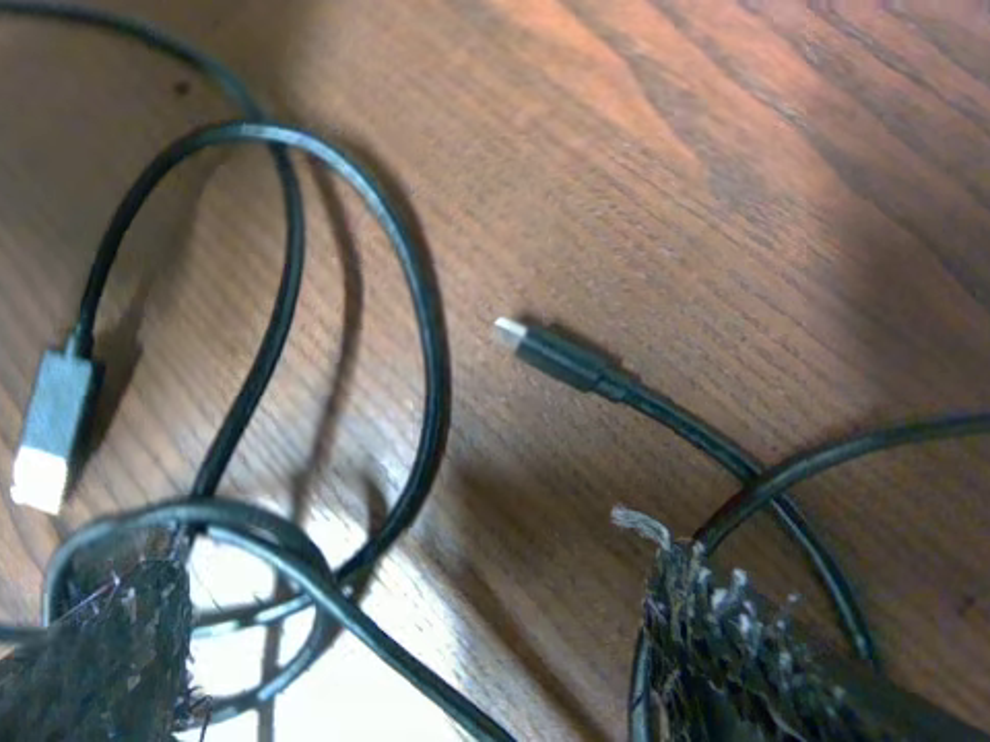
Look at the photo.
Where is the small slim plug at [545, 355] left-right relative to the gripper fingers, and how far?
From here, 3.1 centimetres to the right.

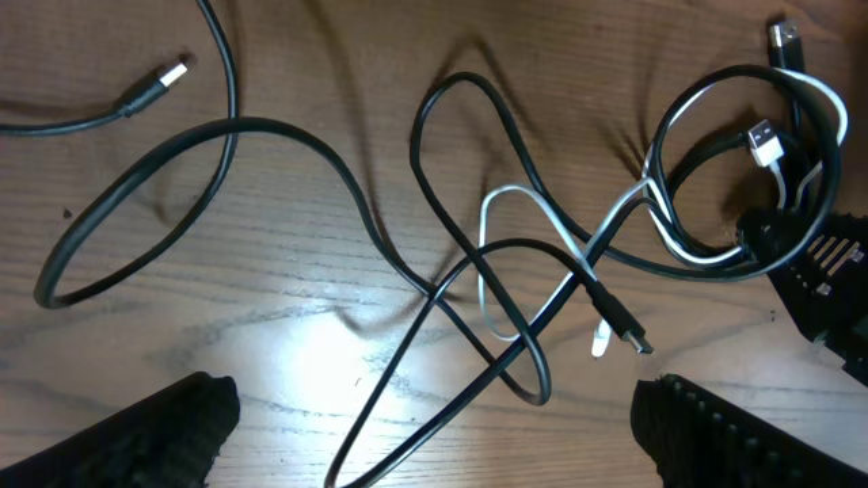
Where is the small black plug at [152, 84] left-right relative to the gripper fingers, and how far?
From here, 12.7 centimetres to the left.

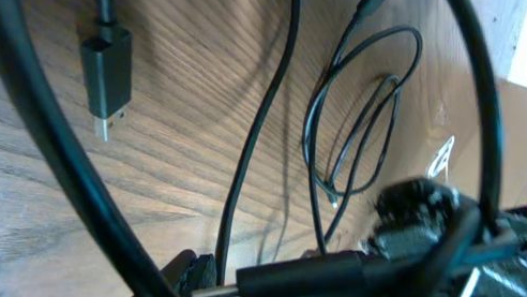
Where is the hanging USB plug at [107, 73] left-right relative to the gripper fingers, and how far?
From here, 5.5 centimetres to the left.

